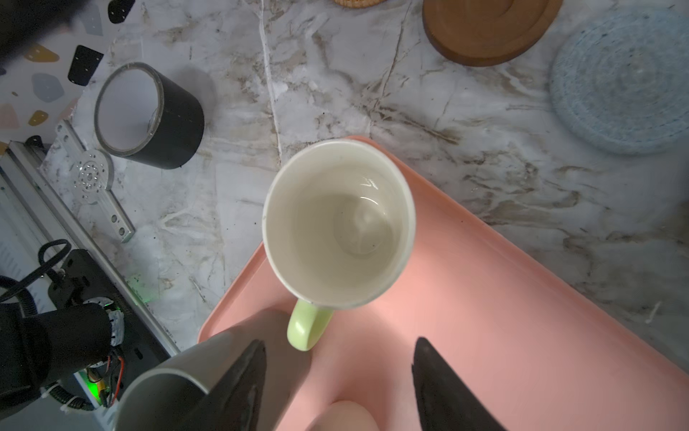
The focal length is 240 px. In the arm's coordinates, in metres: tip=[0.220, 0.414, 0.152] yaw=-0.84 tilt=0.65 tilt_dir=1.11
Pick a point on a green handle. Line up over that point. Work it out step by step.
Green handle: at (309, 319)
Spot straight below the gripper: (374, 291)
Offset right in the image ≈ -0.025 m
Offset up in the image ≈ 0.000 m
Image right, in the arm's axes = (cos(yaw), sin(yaw)) = (cos(-0.84), sin(-0.84)) = (0.667, -0.745)
Image up, in the arm's axes = (-sin(yaw), cos(yaw)) = (0.745, 0.667)
Move = offset right · image right + offset up · image up = -0.025 · (0.667, -0.745) + 0.000 · (0.745, 0.667) = (-0.017, 0.019) m
New position = tip + move = (0.220, 0.414) + (-0.017, 0.019) = (0.203, 0.433) m
Length of the move = √((-0.017)² + 0.019²) = 0.025 m
Lined up before moving (within 0.02 m)? 0.025 ≥ 0.02, so no
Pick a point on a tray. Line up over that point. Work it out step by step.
Tray: at (551, 364)
Spot straight below the gripper: (374, 291)
Offset right in the image ≈ 0.133 m
Offset up in the image ≈ -0.045 m
Image right, in the arm's axes = (cos(yaw), sin(yaw)) = (cos(-0.84), sin(-0.84)) = (0.667, -0.745)
Image up, in the arm's axes = (-sin(yaw), cos(yaw)) = (0.745, 0.667)
Move = offset right · image right + offset up · image up = 0.133 · (0.667, -0.745) + (-0.045) · (0.745, 0.667) = (0.055, -0.129) m
New position = tip + move = (0.220, 0.414) + (0.055, -0.129) = (0.275, 0.285) m
Length of the move = √(0.055² + (-0.129)²) = 0.140 m
Lined up before moving (within 0.02 m)? 0.140 ≥ 0.02, so no
